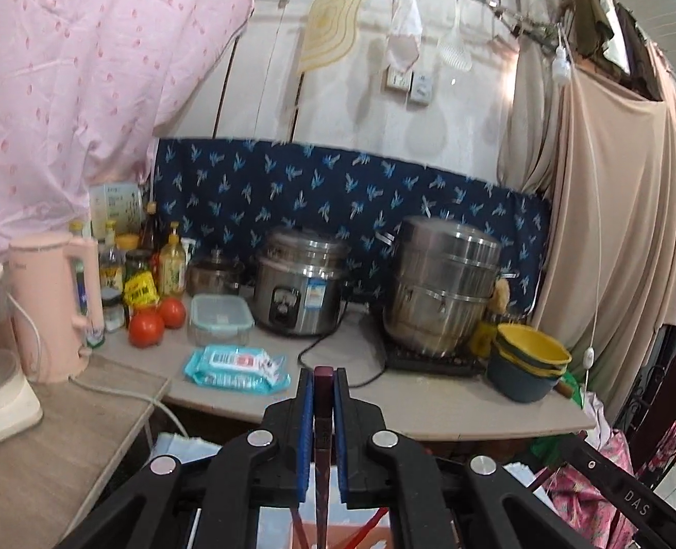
Query: Is the surface at <470, 485> nearer the camera than the surface at <282, 149> is?
Result: yes
Query: If you measured from the camera, how much farther would the surface at <567, 222> be than the surface at <359, 517>?
Result: 22.4 inches
Query: What depth does the camera see the surface at <516, 116> at?
Result: 39.3 inches
